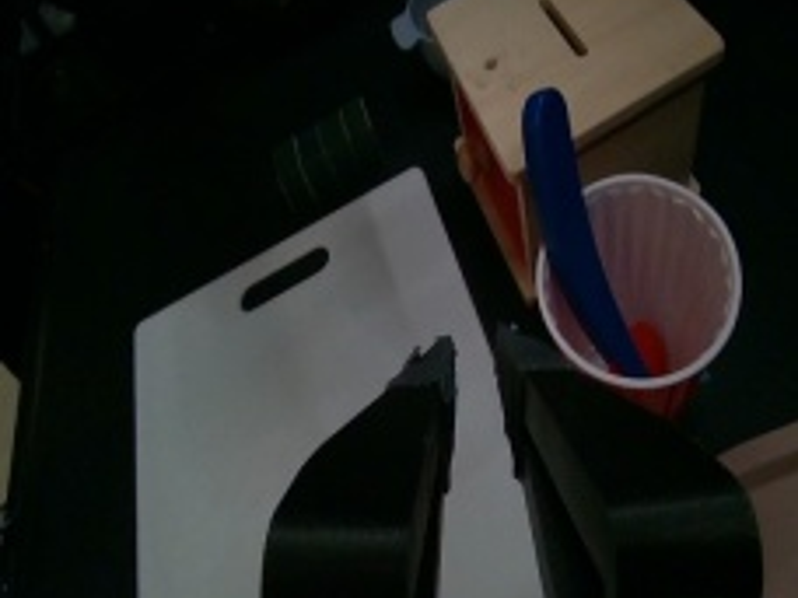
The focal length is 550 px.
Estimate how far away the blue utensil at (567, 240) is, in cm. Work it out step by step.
Real size ≈ 2.4 cm
Edge pixels: (548, 247), (594, 233)
Size in the image = sqrt((594 - 548)^2 + (247 - 233)^2) = 48 px
Depth = focal length * real size / size in the image = 550 * 2.4 / 48 = 27.5 cm
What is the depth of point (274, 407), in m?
0.414
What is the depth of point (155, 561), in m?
0.375
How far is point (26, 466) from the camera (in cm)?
43.7
